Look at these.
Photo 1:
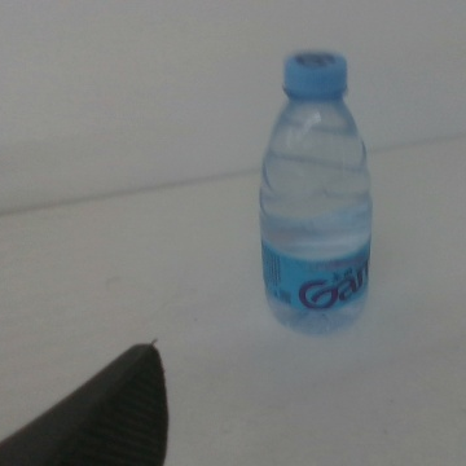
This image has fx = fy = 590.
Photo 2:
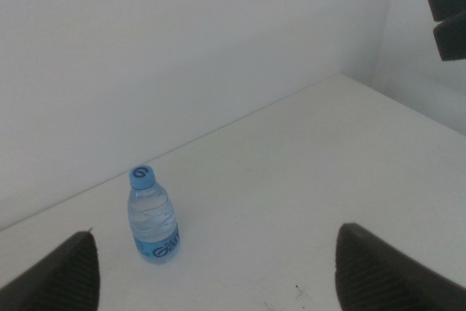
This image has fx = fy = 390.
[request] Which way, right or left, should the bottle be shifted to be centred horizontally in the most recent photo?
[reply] Right
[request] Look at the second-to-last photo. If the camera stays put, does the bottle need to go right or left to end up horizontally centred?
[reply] Left
